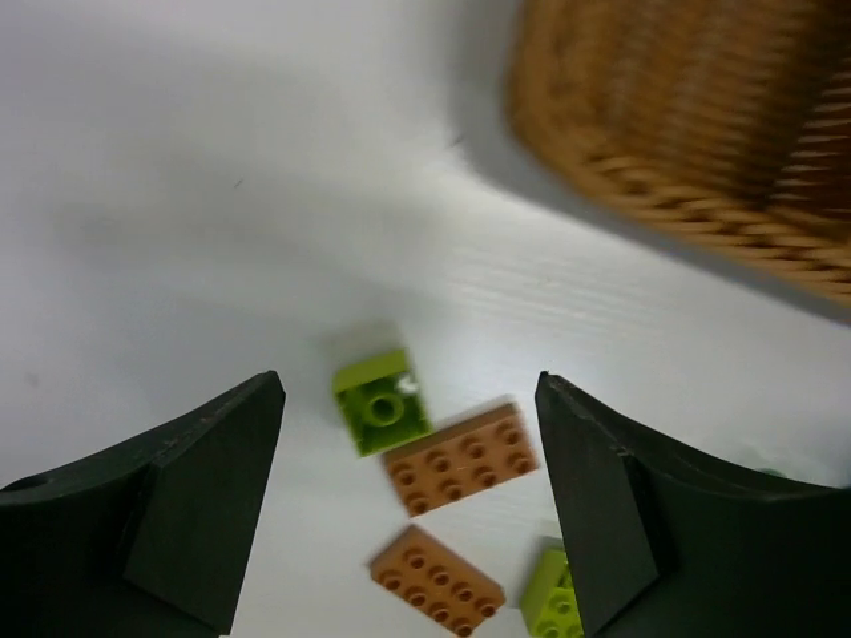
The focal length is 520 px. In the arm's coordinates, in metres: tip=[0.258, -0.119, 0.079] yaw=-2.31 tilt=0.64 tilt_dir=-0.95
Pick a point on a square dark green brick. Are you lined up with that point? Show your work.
Square dark green brick: pixel (376, 391)
Spot straight below the gripper: (387, 326)
Gap right in the picture ≈ -0.005 m
Gap up in the picture ≈ -0.021 m
Picture right, in the arm's axes = (cos(yaw), sin(yaw)) = (cos(-2.31), sin(-2.31)) = (-0.674, -0.739)
Picture up, in the arm's axes = (-sin(yaw), cos(yaw)) = (0.739, -0.674)
Move = gap right * picture right + gap up * picture up = -0.005 * (-0.674, -0.739) + (-0.021) * (0.739, -0.674) = (-0.012, 0.018) m
Target = tip + move = (0.258, -0.119) + (-0.012, 0.018) = (0.246, -0.101) m
Length of the move = sqrt((-0.012)^2 + 0.018^2) = 0.022 m
Lined up (within 0.02 m)? 0.022 >= 0.02, so no
